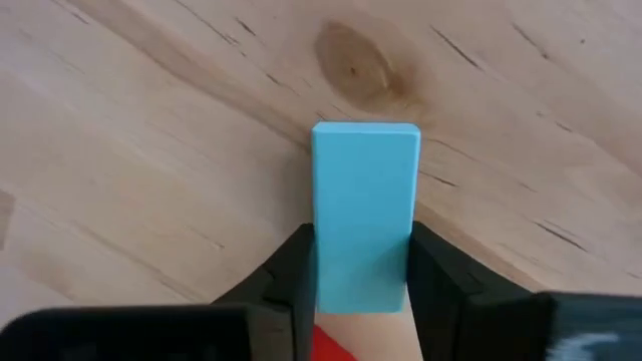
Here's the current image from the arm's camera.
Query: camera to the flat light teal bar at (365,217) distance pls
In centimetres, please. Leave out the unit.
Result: 9.4
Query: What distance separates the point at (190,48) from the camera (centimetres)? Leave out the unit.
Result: 9.8
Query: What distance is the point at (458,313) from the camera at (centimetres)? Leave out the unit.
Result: 6.4
